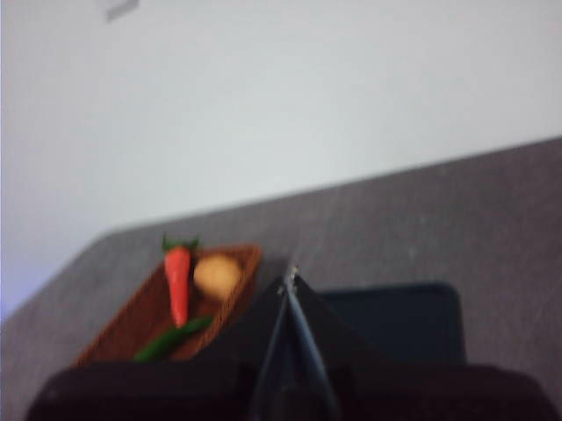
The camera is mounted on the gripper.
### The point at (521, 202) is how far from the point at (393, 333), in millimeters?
Close to 283 mm.

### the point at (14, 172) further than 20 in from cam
yes

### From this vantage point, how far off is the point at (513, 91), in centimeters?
I'd say 64.9 cm.

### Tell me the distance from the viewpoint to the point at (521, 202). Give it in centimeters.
I'd estimate 55.9 cm.

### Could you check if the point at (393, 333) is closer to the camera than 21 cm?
no

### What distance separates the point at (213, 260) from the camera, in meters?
Roughly 0.584 m from the viewpoint.

